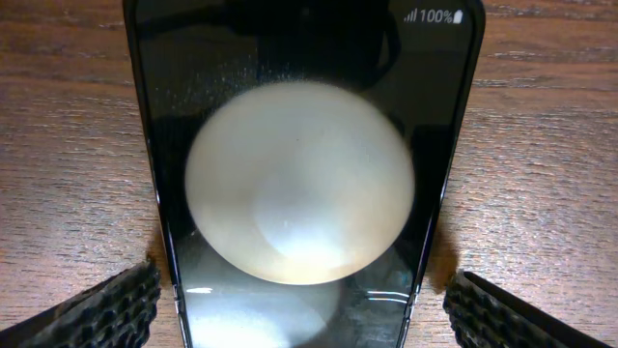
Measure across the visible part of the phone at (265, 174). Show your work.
Real size ~ 7.7 cm
Edge pixels: (153, 174), (447, 174)
Size in the image = 447 - 153 = 294 px
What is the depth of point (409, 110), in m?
0.073
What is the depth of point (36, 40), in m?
0.071
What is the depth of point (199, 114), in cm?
7.2
